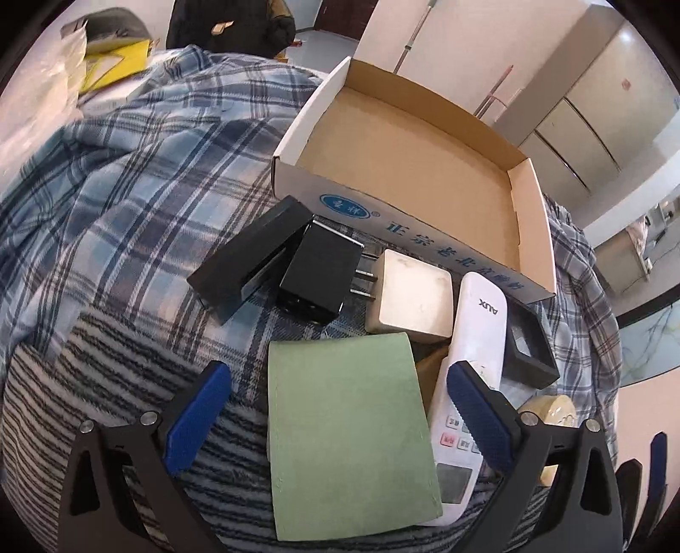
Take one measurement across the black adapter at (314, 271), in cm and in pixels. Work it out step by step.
True span: about 3.1 cm
Edges: (291, 261), (350, 289)
Apparent span = sqrt((350 - 291)^2 + (289 - 261)^2) = 65 px
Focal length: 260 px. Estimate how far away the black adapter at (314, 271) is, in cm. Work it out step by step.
Depth = focal length * true span / apparent span = 260 * 3.1 / 65 = 12.4 cm
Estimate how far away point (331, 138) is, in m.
0.19
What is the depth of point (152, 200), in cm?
13.4
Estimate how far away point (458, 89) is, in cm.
107.0
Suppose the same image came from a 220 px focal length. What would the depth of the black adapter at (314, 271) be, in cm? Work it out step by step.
Depth = focal length * true span / apparent span = 220 * 3.1 / 65 = 10.5 cm
